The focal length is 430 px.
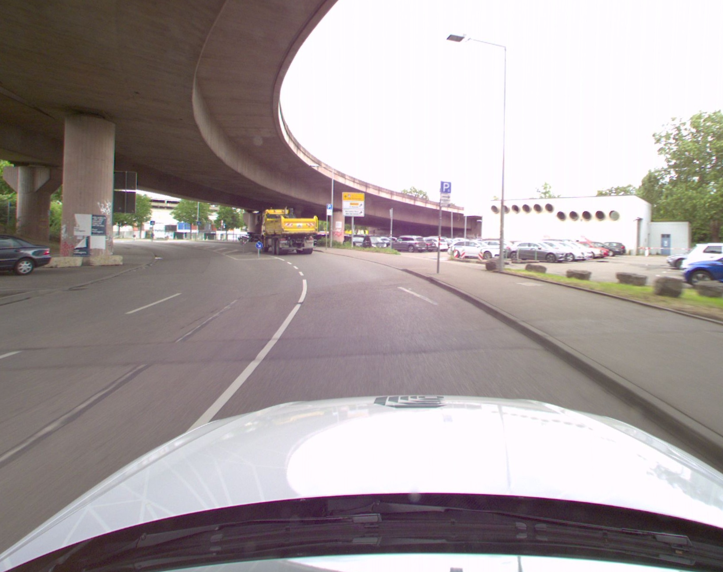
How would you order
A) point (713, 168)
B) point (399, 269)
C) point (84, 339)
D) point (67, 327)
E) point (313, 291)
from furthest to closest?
point (713, 168), point (399, 269), point (313, 291), point (67, 327), point (84, 339)

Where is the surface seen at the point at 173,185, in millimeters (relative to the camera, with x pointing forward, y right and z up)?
(50654, -21422, 11694)

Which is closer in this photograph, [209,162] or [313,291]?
[313,291]

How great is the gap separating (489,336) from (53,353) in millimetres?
6122

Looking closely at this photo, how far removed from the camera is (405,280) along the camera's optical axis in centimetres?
1411

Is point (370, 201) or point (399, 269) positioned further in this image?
point (370, 201)

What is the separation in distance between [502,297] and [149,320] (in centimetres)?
710

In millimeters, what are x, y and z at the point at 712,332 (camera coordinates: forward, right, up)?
(5543, 4850, -644)

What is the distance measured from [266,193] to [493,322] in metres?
39.7

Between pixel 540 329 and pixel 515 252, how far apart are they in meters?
25.6

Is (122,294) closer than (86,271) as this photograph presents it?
Yes

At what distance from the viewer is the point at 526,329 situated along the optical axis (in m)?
6.28

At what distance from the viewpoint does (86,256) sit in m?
21.6

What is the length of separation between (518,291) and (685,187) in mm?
55287

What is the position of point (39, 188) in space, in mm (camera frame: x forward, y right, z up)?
(35650, -25116, 7761)

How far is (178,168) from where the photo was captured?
3416cm

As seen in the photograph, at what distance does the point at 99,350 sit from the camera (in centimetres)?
654

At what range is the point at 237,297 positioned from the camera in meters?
11.5

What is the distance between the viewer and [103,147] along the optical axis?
21.5 m

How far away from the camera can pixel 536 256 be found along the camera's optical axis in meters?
27.8

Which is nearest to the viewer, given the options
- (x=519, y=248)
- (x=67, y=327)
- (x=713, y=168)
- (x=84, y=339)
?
(x=84, y=339)

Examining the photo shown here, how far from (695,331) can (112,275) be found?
19163mm

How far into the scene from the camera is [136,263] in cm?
2410
